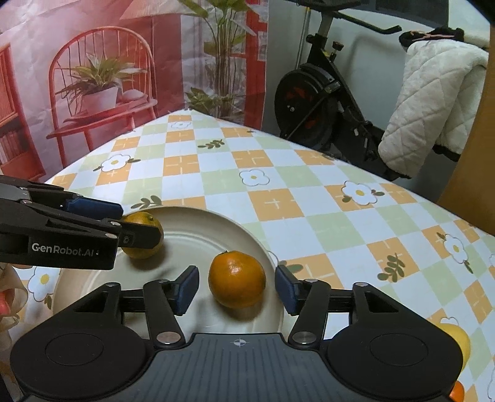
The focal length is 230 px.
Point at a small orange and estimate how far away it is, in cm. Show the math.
Pixel: (236, 277)
Edge pixels: (208, 279), (265, 279)
Size in pixels = 265 - 208 = 57 px
Real size ≈ 4.2 cm
Depth = focal length * real size / size in pixels = 230 * 4.2 / 57 = 16.9 cm
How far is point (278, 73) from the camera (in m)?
1.249
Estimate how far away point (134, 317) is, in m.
0.160
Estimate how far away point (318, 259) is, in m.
0.221
